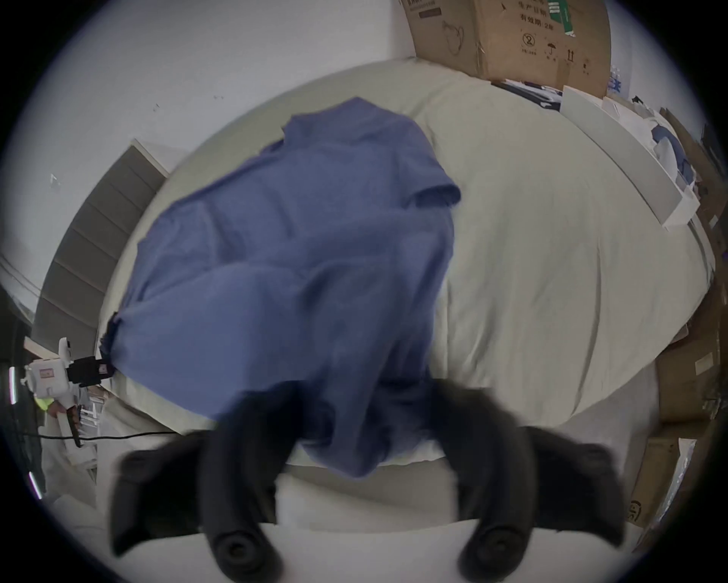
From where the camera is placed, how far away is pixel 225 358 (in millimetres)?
179

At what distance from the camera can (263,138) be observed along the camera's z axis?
34.2 centimetres

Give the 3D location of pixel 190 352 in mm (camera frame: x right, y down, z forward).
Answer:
(-194, 68, 186)

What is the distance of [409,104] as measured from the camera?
250mm

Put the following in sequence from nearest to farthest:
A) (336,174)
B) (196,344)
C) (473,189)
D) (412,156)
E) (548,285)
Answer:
(548,285), (473,189), (196,344), (412,156), (336,174)

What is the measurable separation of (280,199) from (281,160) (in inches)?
4.28

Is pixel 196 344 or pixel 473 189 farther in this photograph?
pixel 196 344

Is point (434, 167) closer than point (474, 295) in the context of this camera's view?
No

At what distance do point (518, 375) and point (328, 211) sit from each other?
23.3cm

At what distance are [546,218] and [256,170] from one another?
1.375 feet

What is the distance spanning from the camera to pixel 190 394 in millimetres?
174

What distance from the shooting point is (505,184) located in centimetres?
14.9

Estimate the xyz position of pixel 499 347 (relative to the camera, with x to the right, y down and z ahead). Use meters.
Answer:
(0.078, 0.032, 0.107)

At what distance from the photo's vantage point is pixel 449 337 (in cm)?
11.7

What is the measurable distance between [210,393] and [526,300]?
0.29 metres

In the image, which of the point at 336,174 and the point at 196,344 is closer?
the point at 196,344

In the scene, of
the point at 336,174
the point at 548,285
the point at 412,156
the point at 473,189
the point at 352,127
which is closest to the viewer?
the point at 548,285

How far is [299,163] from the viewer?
286 mm

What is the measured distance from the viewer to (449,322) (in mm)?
121

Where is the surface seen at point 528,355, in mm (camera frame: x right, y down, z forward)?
(97, 37, 99)

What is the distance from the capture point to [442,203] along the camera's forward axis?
0.20 m

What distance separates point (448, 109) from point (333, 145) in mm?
184

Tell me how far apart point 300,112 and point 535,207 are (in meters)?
0.49
